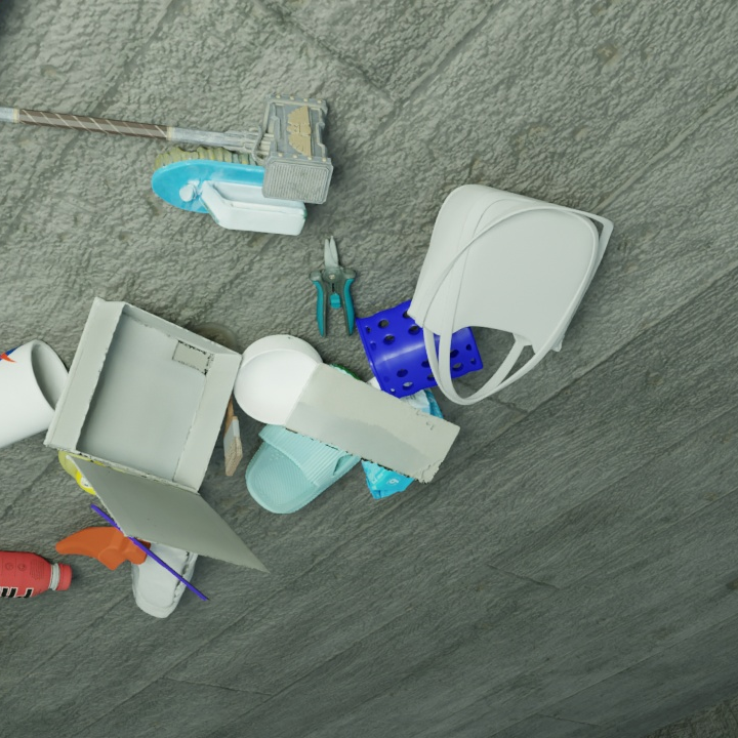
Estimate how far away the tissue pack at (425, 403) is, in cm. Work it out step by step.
Opposite edges: (434, 395), (372, 496)
Real span parallel to the image plane ≈ 14.5 cm
Span in the image = √((434 − 372)² + (496 − 395)²) = 119 px
Focal length ≈ 940 px
Distance from the camera = focal length × real span ÷ span in the image = 940 × 14.5 ÷ 119 = 114.5 cm
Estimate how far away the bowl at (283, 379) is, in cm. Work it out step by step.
Opposite edges: (295, 337), (250, 417)
Real span parallel to the image plane ≈ 10.4 cm
Span in the image = √((295 − 250)² + (417 − 337)²) = 92 px
Distance from the camera = focal length × real span ÷ span in the image = 940 × 10.4 ÷ 92 = 106.3 cm
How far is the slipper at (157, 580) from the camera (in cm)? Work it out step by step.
Opposite edges: (176, 547), (152, 616)
Real span parallel to the image plane ≈ 10.2 cm
Span in the image = √((176 − 152)² + (616 − 547)²) = 73 px
Distance from the camera = focal length × real span ÷ span in the image = 940 × 10.2 ÷ 73 = 131.3 cm
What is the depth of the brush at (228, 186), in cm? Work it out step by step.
Opposite edges: (157, 158), (305, 222)
Real span parallel to the image plane ≈ 14.5 cm
Span in the image = √((305 − 157)² + (222 − 158)²) = 161 px
Distance from the camera = focal length × real span ÷ span in the image = 940 × 14.5 ÷ 161 = 84.7 cm
